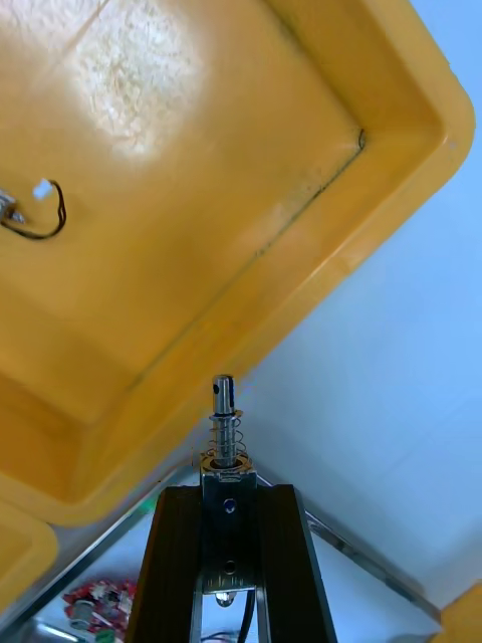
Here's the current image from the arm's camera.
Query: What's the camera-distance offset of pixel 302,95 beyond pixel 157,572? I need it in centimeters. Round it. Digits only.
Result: 15
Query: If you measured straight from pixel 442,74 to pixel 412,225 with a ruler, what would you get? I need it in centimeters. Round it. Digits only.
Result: 11
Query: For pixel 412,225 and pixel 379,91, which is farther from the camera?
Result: pixel 412,225
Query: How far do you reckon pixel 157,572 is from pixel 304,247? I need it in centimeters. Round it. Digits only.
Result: 18
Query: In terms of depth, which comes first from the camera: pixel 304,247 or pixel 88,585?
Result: pixel 304,247
